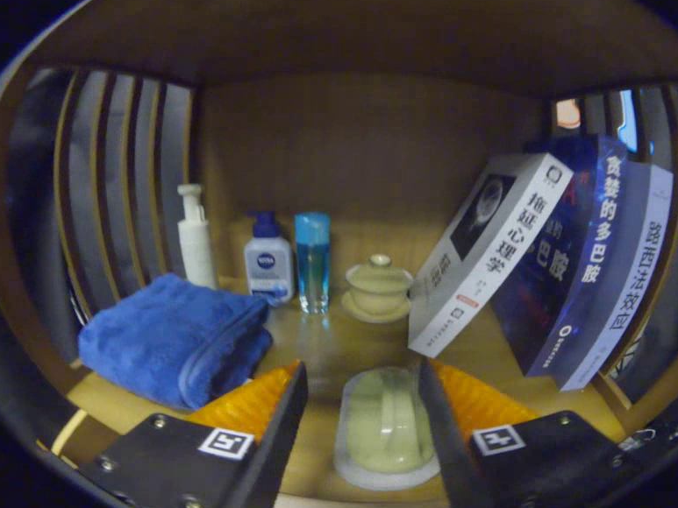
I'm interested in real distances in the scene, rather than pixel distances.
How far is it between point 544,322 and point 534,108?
0.36 metres

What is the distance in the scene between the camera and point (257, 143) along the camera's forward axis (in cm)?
37.4

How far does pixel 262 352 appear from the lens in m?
0.27

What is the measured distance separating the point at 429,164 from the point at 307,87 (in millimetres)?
214

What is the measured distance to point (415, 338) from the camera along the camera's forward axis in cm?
26.6

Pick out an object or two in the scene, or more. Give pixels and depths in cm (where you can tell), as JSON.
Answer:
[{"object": "wooden countertop", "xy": [324, 342], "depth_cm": 30.3}, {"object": "pale green lidded dish", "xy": [383, 426], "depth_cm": 13.8}, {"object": "folded blue towel", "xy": [175, 338], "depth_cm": 20.2}, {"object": "white-and-blue bottle", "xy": [267, 264], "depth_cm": 36.1}, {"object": "blue glass", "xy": [312, 259]}, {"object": "saucer", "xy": [374, 319], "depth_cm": 32.4}]

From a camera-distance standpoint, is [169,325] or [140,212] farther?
[140,212]

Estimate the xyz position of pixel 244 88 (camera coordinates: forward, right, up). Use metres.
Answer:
(0.344, -0.148, 0.280)

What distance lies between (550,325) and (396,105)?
1.164 ft

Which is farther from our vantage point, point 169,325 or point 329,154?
point 329,154

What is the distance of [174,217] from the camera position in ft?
1.21

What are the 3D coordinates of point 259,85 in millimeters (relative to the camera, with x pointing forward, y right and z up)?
(341, -124, 282)

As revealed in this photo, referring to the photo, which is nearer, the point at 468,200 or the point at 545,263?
the point at 545,263

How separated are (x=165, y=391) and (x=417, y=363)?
0.23 meters

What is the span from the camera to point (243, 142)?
37.5cm

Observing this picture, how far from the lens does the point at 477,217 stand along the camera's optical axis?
0.934ft

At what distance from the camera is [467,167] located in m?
0.36

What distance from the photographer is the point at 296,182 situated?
392 mm
